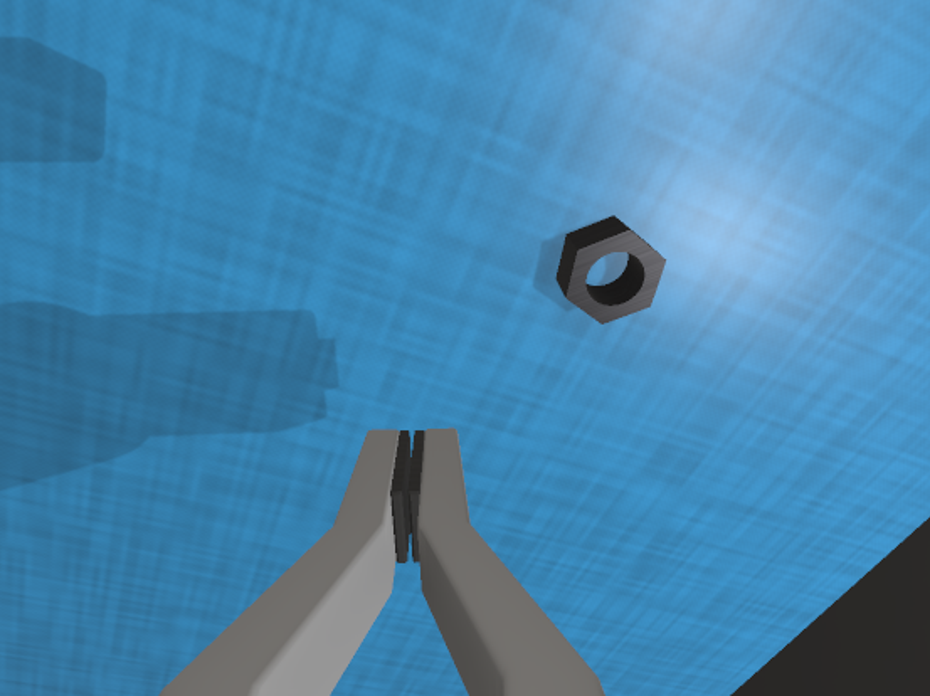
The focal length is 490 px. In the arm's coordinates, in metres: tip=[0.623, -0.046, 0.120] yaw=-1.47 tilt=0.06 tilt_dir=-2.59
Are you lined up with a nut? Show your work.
Nut: pixel (618, 291)
Spot straight below the gripper: (424, 288)
Gap right in the image ≈ 0.073 m
Gap up in the image ≈ 0.001 m
Image right, in the arm's axes = (cos(yaw), sin(yaw)) = (cos(-1.47), sin(-1.47)) = (0.101, -0.995)
Image up, in the arm's axes = (-sin(yaw), cos(yaw)) = (0.995, 0.101)
Move = gap right * image right + gap up * image up = 0.073 * (0.101, -0.995) + 0.001 * (0.995, 0.101) = (0.008, -0.073) m
New position = tip + move = (0.623, -0.046) + (0.008, -0.073) = (0.631, -0.119) m
Length of the move = sqrt(0.008^2 + (-0.073)^2) = 0.073 m
Lined up (within 0.02 m)? 0.073 >= 0.02, so no
